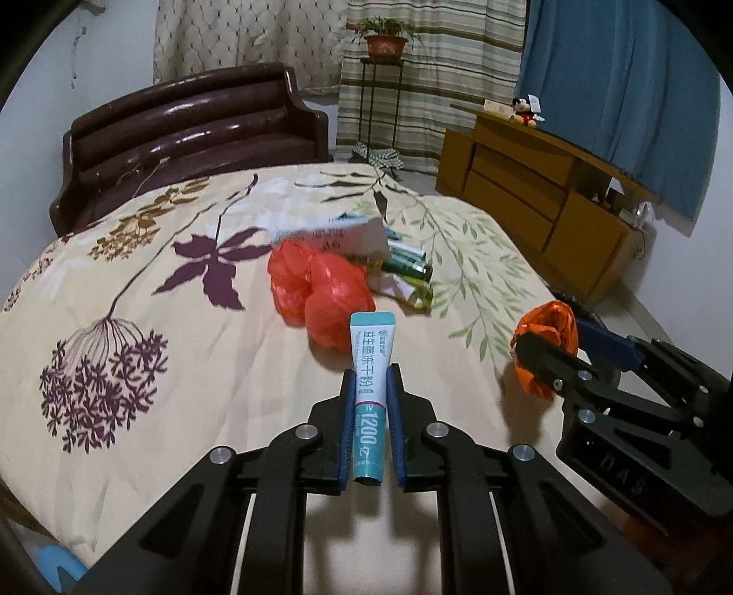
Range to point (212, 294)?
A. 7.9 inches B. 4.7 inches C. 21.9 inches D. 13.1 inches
A.
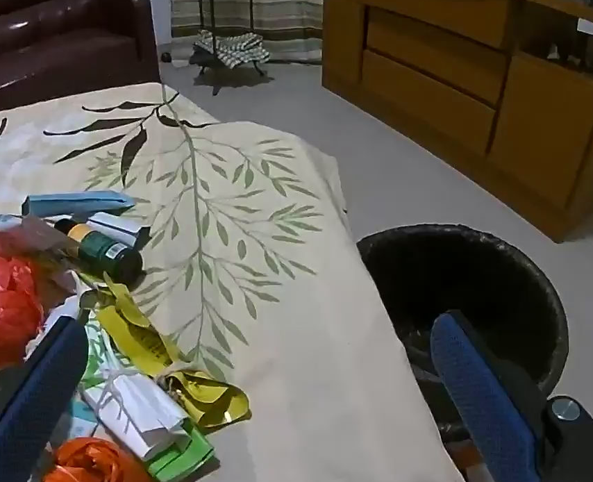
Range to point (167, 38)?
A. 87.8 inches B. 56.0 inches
A.
